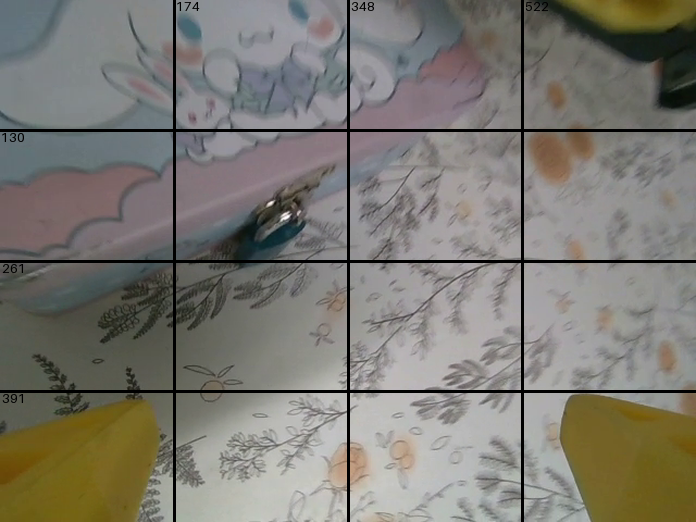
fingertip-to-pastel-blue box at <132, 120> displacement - Left: 0.053 m, then up: 0.059 m, then forward: 0.034 m.
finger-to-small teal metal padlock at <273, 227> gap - 0.075 m.
